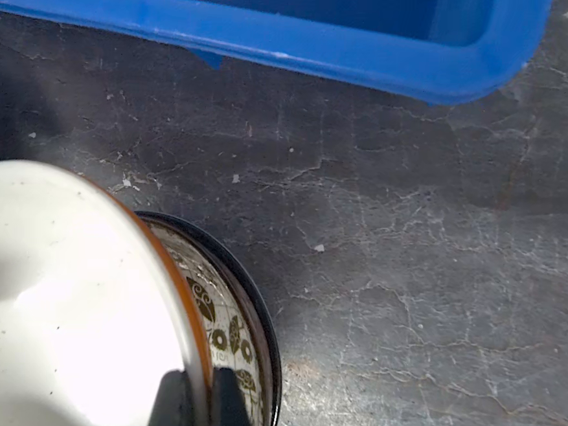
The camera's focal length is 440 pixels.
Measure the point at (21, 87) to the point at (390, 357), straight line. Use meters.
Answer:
0.250 metres
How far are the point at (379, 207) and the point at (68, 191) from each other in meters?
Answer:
0.150 metres
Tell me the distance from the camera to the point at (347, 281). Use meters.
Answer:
0.226 metres
